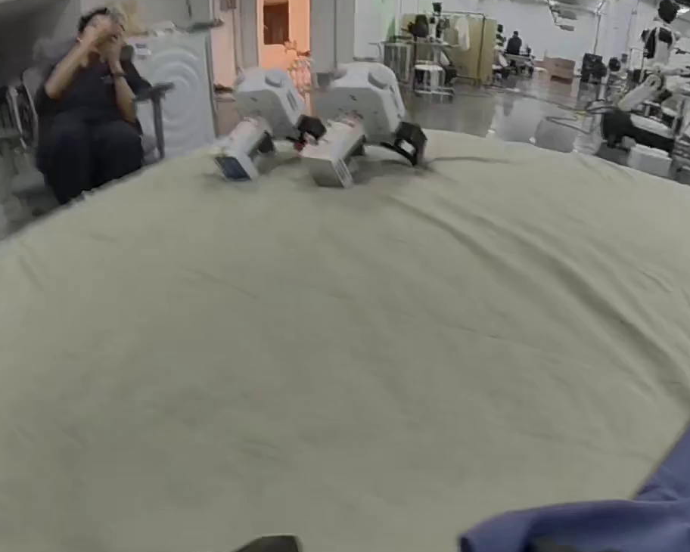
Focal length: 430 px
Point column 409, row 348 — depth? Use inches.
13.2 inches
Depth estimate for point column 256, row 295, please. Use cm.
41.7 centimetres
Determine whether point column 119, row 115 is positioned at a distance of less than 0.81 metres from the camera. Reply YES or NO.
NO
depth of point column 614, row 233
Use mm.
546 millimetres
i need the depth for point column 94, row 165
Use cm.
123.7 centimetres
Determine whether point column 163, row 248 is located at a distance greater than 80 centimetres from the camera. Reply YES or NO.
NO
